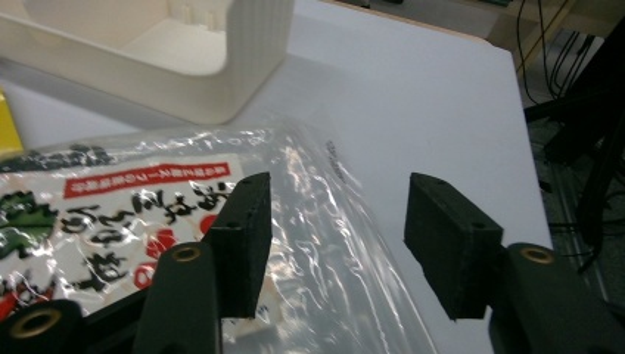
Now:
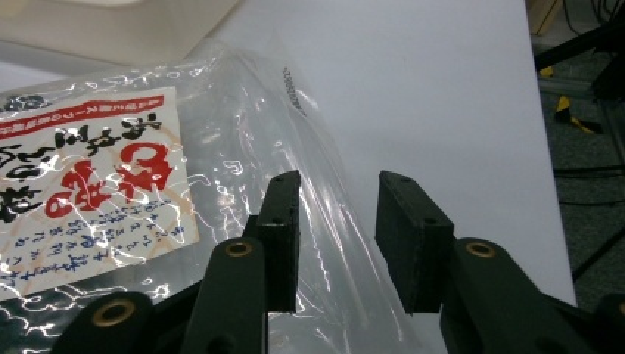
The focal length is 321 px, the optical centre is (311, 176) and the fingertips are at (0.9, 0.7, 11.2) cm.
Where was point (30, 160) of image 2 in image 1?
[111, 223]
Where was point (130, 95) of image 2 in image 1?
[197, 159]
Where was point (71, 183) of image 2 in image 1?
[155, 253]
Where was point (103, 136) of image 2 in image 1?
[178, 203]
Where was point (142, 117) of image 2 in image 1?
[212, 185]
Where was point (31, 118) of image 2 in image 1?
[104, 176]
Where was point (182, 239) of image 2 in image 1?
[266, 318]
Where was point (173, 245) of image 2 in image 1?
[259, 325]
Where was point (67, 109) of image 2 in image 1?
[139, 170]
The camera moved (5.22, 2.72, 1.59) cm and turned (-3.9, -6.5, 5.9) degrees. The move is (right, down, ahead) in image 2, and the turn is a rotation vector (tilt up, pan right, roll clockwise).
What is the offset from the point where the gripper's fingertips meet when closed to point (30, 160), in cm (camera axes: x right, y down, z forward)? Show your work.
Match in image 1: (111, 223)
Lens distortion: small
Without the rotation = (111, 223) rotated by (3.9, 6.5, -5.9) degrees = (164, 216)
Disparity in x = 164 − 30 = 134 px
Pixels from centre = 164 − 311 = -147 px
Depth = (focal length × move right − pixels from centre × move ahead) / disparity = (321 × 5.22 − (-147) × 1.59) / 134 = (1675.62 − (-233.73)) / 134 = 1909.35 / 134 = 14.2 cm
Right of the camera ≈ -12.6 cm
Down from the camera ≈ -0.7 cm
Offset = (right, down, depth) − fingertips = (-12.6, -0.7, 14.2) − (0.9, 0.7, 11.2) = (-13.5, -1.4, 3.0) cm
Would the fingertips close on that exact spot? no
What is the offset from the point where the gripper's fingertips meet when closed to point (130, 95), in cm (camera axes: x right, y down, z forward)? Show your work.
Match in image 1: (197, 159)
Lens distortion: small
Without the rotation = (197, 159) rotated by (3.9, 6.5, -5.9) degrees = (234, 148)
Disparity in x = 234 − 130 = 104 px
Pixels from centre = 234 − 311 = -77 px
Depth = (focal length × move right − pixels from centre × move ahead) / disparity = (321 × 5.22 − (-77) × 1.59) / 104 = (1675.62 − (-122.43)) / 104 = 1798.05 / 104 = 17.3 cm
Right of the camera = (x − centre x) × depth / focal length = (130 − 311) × 17.3 / 321 = -9.8 cm
Down from the camera = (y − centre y) × depth / focal length = (95 − 176) × 17.3 / 321 = -4.4 cm
Offset = (right, down, depth) − fingertips = (-9.8, -4.4, 17.3) − (0.9, 0.7, 11.2) = (-10.7, -5.1, 6.1) cm
Would the fingertips close on that exact spot? no
